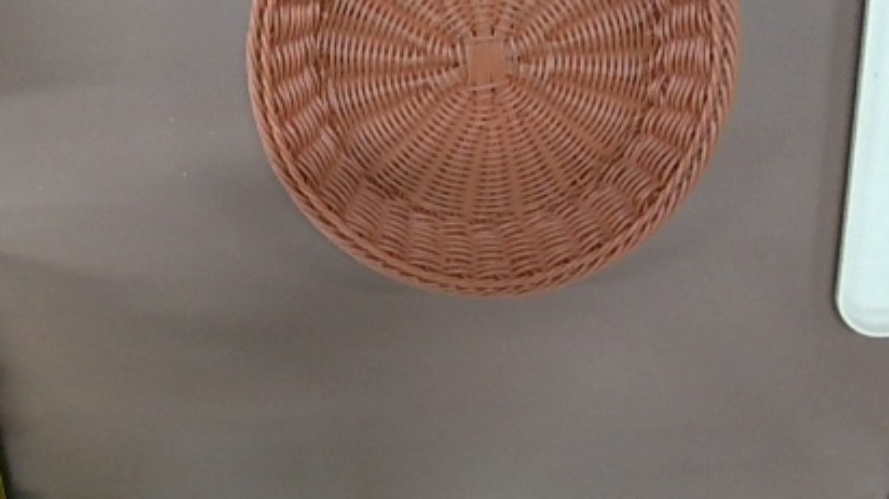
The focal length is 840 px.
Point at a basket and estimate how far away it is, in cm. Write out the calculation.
Pixel: (497, 16)
Edge pixels: (249, 46), (736, 46)
Apparent size = 736 - 249 = 487 px
Actual size: about 28.9 cm
Distance = focal length * actual size / apparent size = 840 * 28.9 / 487 = 49.8 cm
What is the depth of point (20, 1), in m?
0.552
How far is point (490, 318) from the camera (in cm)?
61.3
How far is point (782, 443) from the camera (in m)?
0.639
